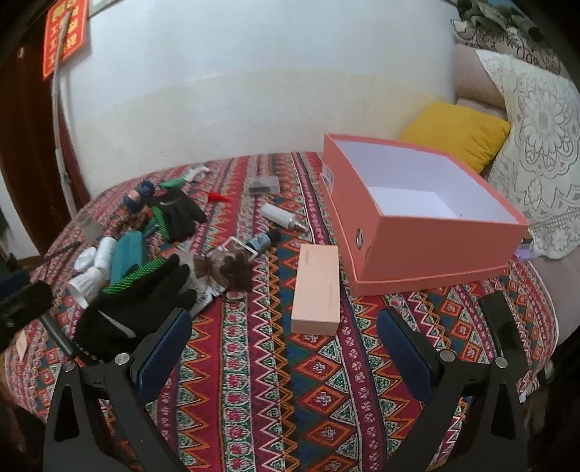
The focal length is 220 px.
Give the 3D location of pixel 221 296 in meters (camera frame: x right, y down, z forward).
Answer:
(-0.094, 0.083, 0.291)

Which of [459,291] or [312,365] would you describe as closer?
[312,365]

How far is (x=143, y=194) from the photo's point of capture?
493 mm

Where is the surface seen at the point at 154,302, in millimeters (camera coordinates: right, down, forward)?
(-160, 77, 220)

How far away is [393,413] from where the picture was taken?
16.3 cm

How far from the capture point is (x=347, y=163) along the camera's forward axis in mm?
312

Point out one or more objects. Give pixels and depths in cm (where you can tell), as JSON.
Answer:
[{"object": "small pink box", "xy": [319, 287], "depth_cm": 25.9}, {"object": "white tube", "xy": [282, 217], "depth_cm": 40.5}, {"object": "yellow cushion", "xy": [457, 133], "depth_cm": 53.9}, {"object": "lace pillow", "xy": [537, 144]}]

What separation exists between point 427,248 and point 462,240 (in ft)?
0.197

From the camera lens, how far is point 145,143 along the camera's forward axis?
0.684 metres

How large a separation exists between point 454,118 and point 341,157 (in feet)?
2.041

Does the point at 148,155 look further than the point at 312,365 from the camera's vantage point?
Yes

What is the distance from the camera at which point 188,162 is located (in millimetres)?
767

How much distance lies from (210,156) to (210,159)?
1.2 cm

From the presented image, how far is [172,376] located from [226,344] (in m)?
0.081

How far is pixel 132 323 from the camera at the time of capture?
0.194 metres

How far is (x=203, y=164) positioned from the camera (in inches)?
27.99

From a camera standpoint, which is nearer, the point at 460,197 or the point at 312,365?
the point at 312,365

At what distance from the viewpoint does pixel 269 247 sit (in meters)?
0.369
